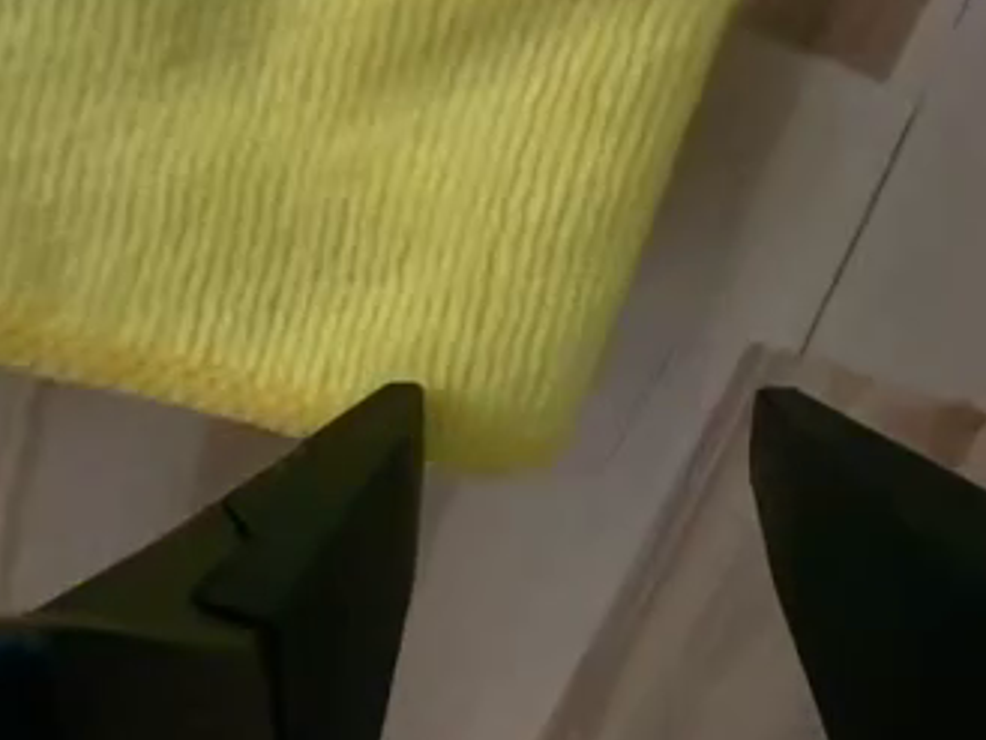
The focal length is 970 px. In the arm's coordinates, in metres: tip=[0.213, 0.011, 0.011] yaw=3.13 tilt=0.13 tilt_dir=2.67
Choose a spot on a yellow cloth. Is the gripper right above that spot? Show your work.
Yellow cloth: at (133, 43)
Where the gripper would land: (587, 383)
Gap right in the picture: about -0.051 m
Gap up in the picture: about 0.040 m
Picture right, in the arm's axes = (cos(yaw), sin(yaw)) = (cos(3.13), sin(3.13)) = (-1.000, 0.012)
Picture up, in the arm's axes = (-sin(yaw), cos(yaw)) = (-0.012, -1.000)
Move = gap right * picture right + gap up * picture up = -0.051 * (-1.000, 0.012) + 0.040 * (-0.012, -1.000) = (0.051, -0.041) m
Target = tip + move = (0.213, 0.011) + (0.051, -0.041) = (0.264, -0.030) m
Distance to move = sqrt(0.051^2 + (-0.041)^2) = 0.065 m
Lined up (within 0.02 m)? 0.065 >= 0.02, so no
